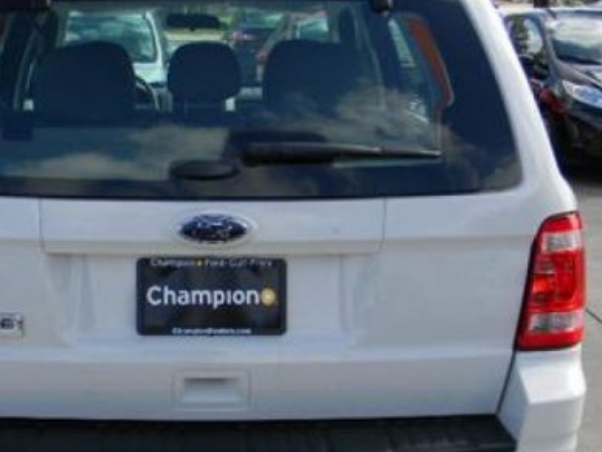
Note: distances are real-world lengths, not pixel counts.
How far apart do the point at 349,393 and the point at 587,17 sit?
9626mm

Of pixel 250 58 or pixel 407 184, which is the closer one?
pixel 407 184

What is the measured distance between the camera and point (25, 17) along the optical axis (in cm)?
246

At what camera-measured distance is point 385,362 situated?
8.14ft

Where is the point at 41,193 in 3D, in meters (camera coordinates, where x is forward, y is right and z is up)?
(2.32, -0.62, 0.08)

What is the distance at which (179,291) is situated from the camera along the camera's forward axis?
2400 millimetres

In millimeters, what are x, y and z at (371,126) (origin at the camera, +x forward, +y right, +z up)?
(2509, 174, 249)

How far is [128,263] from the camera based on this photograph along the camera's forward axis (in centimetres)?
236

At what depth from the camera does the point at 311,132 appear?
2.47m

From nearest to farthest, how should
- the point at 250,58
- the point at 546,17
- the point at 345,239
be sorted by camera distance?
1. the point at 345,239
2. the point at 250,58
3. the point at 546,17

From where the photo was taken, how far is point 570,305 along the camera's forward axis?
260 centimetres

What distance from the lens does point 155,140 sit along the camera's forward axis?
2.41 metres

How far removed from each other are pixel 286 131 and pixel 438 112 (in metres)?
0.39

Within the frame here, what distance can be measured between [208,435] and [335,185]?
2.27ft

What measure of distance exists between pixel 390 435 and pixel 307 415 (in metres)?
0.21

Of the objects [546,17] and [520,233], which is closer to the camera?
[520,233]

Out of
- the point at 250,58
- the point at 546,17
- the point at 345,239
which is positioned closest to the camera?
the point at 345,239

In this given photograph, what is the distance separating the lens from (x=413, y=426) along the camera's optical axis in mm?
2537

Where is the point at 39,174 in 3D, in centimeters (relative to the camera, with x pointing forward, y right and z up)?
(235, -64, 13)

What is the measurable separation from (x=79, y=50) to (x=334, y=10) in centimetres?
68

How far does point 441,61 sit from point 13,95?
1.10 metres

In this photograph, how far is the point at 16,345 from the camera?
7.75 ft
